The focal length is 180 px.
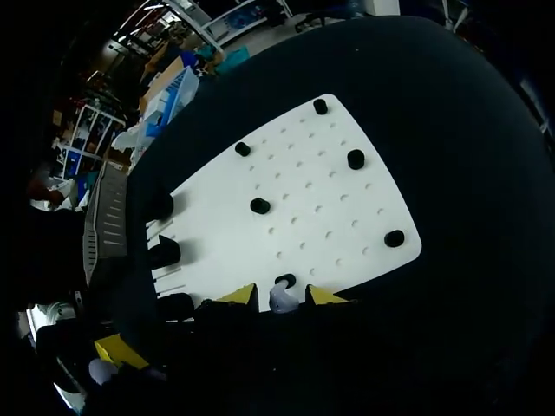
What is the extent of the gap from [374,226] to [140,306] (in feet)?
1.258

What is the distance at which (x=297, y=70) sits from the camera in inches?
6.70

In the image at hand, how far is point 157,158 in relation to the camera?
0.866 ft

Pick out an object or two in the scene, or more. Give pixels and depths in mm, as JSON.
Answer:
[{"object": "pegboard", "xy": [303, 199], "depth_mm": 136}, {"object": "pale earbud", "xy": [282, 300], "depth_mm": 94}]

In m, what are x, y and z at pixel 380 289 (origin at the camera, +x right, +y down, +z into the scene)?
(0.071, 0.052, 0.111)

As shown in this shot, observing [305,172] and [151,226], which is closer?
[305,172]

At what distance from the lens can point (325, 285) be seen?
0.121m

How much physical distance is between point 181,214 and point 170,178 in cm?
8.1

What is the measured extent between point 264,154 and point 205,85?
58.3 cm

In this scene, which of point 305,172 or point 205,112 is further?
point 205,112

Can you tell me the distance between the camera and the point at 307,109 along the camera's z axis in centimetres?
14.6

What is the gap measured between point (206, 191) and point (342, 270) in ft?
0.486

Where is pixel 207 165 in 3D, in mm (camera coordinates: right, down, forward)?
(-80, -57, 183)

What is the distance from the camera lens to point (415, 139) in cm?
11.2

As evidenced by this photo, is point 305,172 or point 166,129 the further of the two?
point 166,129

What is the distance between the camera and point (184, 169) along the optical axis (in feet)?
0.708

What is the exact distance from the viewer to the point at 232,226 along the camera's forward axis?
0.157 meters

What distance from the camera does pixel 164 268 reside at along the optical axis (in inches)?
7.60
